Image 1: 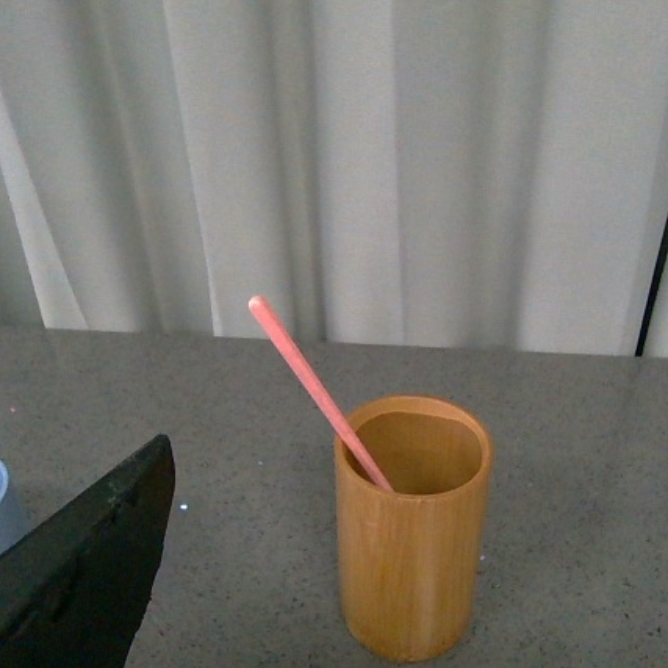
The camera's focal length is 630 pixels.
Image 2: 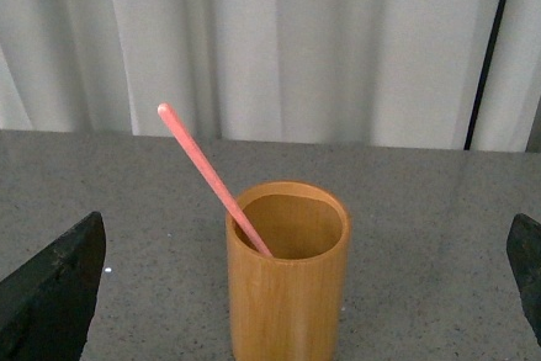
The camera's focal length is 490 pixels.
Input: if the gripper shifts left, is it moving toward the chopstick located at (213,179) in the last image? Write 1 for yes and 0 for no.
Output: 1
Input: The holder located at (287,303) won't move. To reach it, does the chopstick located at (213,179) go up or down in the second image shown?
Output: Down.
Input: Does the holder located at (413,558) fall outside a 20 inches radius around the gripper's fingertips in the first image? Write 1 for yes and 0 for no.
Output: 0
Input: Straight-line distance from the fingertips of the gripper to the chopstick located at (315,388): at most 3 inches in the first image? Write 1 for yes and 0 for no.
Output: 0
